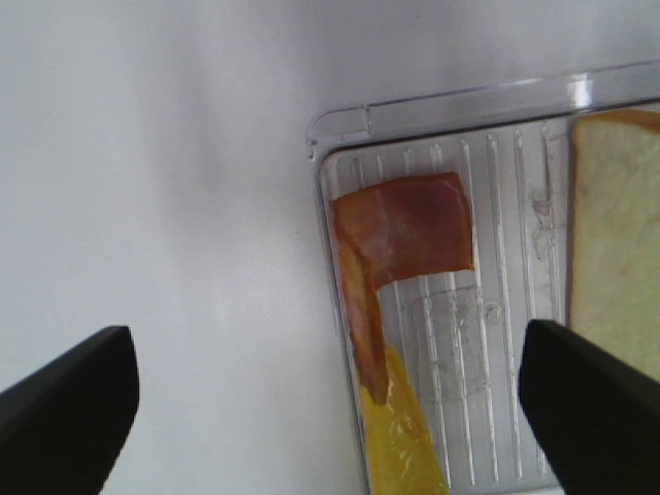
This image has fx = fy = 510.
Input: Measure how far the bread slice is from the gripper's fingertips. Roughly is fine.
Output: Approx. 13 cm.
